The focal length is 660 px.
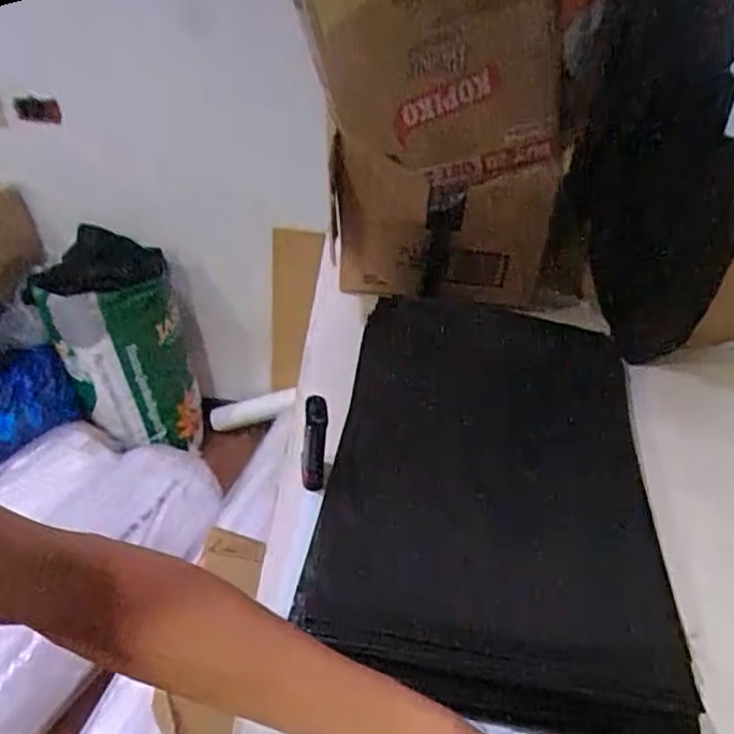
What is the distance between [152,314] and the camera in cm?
146.5

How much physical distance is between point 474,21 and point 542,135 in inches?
10.20

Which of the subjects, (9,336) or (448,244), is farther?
(9,336)

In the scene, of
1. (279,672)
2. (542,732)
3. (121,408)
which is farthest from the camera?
(121,408)

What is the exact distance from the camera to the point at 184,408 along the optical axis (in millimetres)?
1741

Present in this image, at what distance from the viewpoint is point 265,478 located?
59.81 inches

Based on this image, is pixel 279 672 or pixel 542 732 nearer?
pixel 279 672

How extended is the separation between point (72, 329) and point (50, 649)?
652 millimetres

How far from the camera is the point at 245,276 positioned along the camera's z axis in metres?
1.725

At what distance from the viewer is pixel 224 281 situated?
1.710m

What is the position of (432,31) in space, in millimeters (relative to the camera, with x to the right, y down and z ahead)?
(59, -301, 592)

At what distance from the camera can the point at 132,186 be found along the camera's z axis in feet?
5.153

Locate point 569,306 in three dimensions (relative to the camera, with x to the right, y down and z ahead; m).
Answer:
(0.285, -0.085, 0.927)

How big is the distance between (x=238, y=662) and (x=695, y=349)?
0.729m

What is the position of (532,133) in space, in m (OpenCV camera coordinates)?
(0.187, -0.263, 0.742)

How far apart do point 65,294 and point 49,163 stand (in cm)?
33.6

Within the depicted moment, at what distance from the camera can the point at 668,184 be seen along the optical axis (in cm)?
69.7

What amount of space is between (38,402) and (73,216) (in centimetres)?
44.4

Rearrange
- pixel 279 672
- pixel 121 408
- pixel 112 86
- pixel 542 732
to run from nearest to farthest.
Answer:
1. pixel 279 672
2. pixel 542 732
3. pixel 112 86
4. pixel 121 408

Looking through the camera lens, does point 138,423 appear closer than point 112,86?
No

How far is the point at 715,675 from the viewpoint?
0.519 m

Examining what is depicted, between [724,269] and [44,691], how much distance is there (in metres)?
1.245

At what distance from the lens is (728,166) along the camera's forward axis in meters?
0.629
